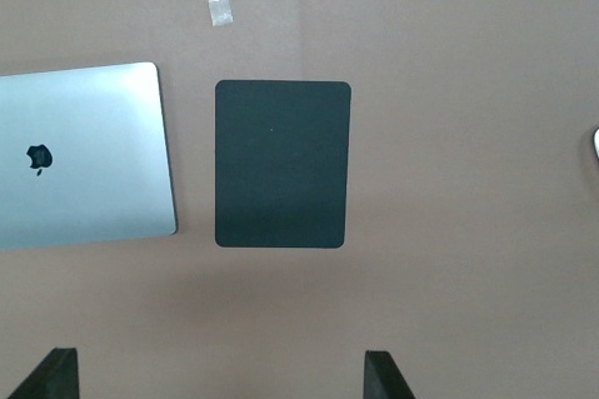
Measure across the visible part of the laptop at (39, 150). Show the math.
True span ≈ 21.2 cm
Endpoints: (32, 73), (49, 244)
Span in the image = √((49 - 32)² + (244 - 73)²) = 172 px
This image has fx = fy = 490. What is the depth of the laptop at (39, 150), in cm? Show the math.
Depth = focal length · true span / span in the image = 490 · 21.2 / 172 = 60.4 cm
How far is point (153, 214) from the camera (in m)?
0.601
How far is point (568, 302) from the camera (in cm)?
63.3
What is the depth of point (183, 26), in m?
0.574
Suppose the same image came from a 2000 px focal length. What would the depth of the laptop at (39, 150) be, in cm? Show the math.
Depth = focal length · true span / span in the image = 2000 · 21.2 / 172 = 246.5 cm
